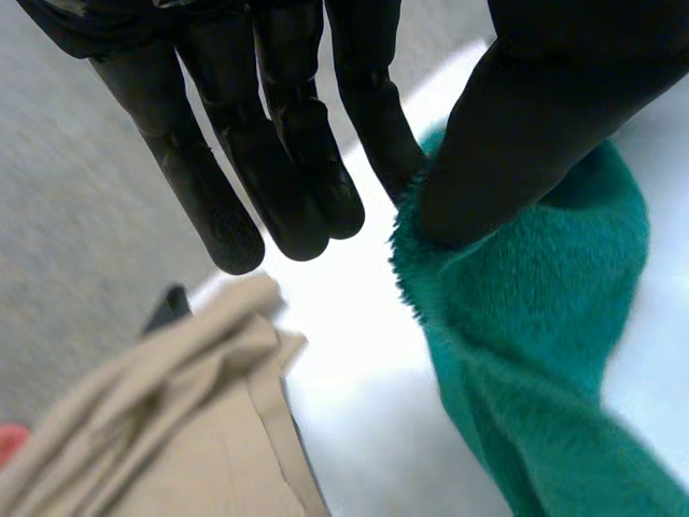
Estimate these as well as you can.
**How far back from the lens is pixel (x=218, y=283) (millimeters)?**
It's about 670 mm away.

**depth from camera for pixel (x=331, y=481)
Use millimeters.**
I'd say 266 mm.

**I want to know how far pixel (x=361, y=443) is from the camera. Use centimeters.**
Maybe 27.8 cm.

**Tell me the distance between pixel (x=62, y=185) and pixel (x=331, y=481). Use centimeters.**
Around 56.1 cm, point to point.

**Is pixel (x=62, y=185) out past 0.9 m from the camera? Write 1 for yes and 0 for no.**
0

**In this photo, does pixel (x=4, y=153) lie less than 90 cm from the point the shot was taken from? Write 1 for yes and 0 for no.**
1

